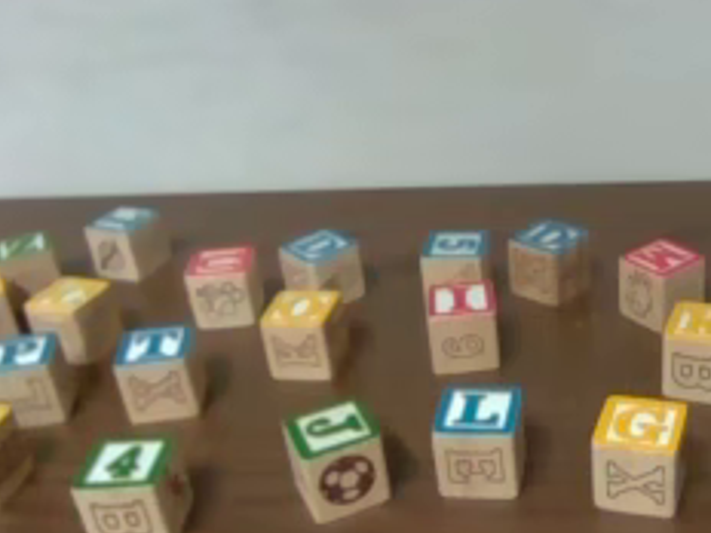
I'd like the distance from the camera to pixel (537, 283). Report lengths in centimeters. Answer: The depth is 48.2 cm.
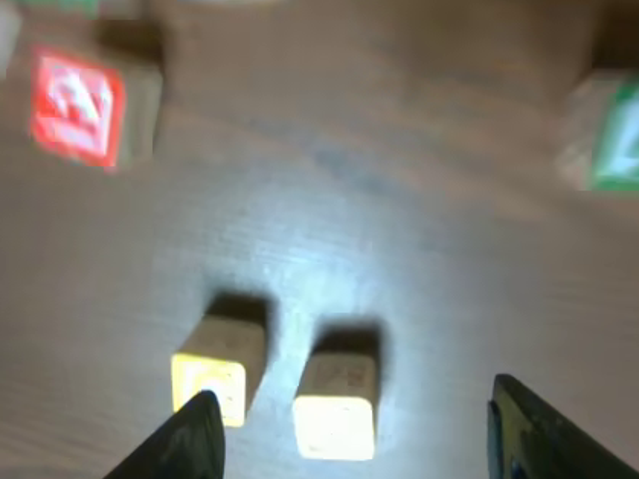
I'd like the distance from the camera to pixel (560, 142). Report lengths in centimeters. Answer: The depth is 17.1 cm.
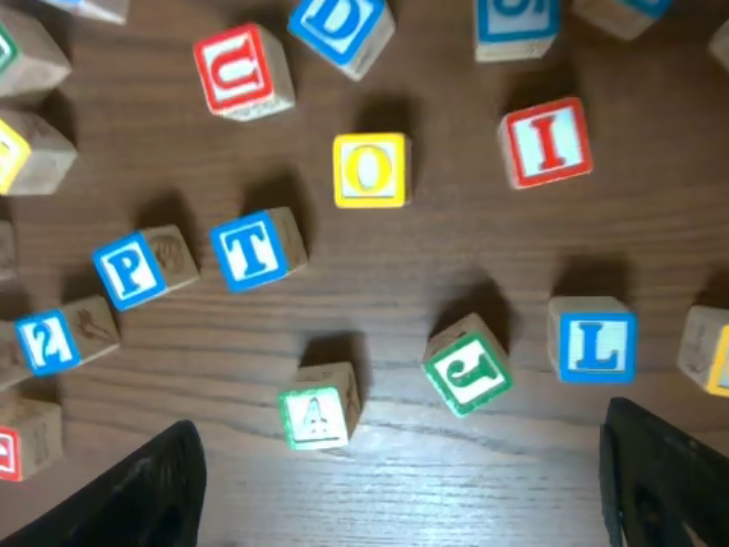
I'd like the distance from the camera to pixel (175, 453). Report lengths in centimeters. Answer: The depth is 8.5 cm.
